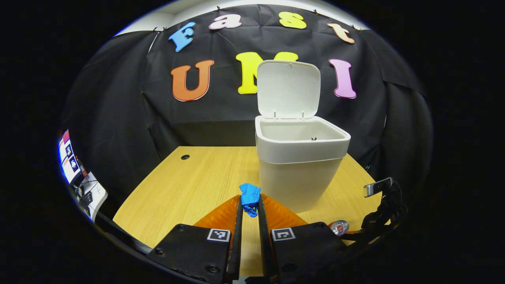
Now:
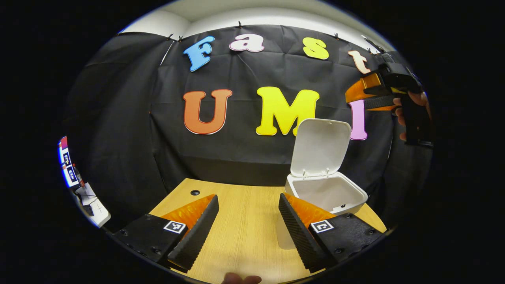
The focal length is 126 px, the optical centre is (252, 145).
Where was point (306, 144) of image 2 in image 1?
[271, 86]
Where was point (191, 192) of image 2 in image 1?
[182, 157]
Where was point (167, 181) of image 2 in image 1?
[162, 151]
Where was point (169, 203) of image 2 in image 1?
[162, 170]
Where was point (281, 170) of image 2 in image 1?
hidden
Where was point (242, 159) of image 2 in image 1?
[227, 120]
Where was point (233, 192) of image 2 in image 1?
[221, 153]
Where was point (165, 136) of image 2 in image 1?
[158, 110]
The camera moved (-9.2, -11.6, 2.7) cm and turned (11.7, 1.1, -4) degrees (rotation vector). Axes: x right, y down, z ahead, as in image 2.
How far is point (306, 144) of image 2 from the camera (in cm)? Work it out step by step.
In image 1: (271, 86)
Lens distortion: too large to triangulate
Depth ≈ 32.7 cm
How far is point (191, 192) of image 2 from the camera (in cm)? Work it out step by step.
In image 1: (182, 157)
Lens distortion: too large to triangulate
Depth ≈ 58.6 cm
